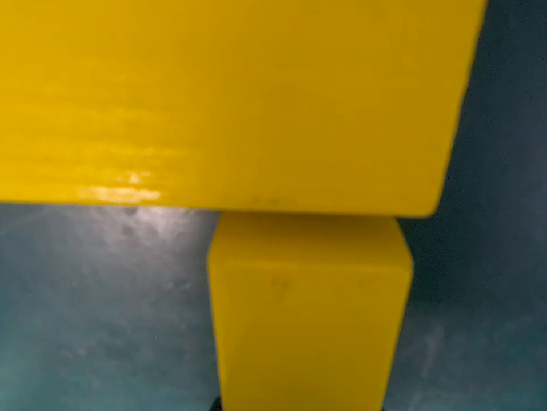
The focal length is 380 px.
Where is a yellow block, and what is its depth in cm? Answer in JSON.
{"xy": [308, 280], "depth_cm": 5.8}
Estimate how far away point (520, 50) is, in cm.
5.3
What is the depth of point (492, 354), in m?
0.083
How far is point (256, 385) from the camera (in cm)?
6.9
